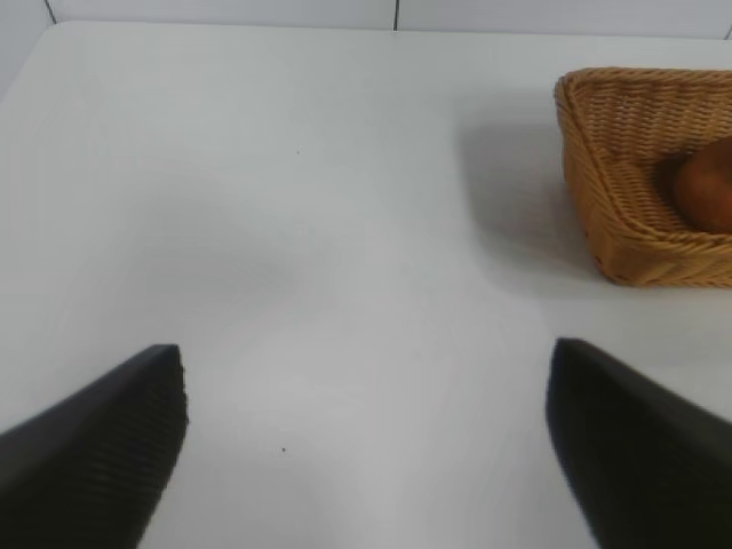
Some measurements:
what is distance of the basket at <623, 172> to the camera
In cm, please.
Maybe 52.6 centimetres.

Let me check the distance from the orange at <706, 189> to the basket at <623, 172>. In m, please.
Roughly 0.070 metres in a straight line.

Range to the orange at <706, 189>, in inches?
It's roughly 18.7 inches from the lens.

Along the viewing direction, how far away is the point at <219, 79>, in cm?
The point at <219, 79> sits about 61.9 centimetres away.

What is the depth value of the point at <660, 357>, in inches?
That's 16.6 inches.

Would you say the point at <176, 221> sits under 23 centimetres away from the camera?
No.

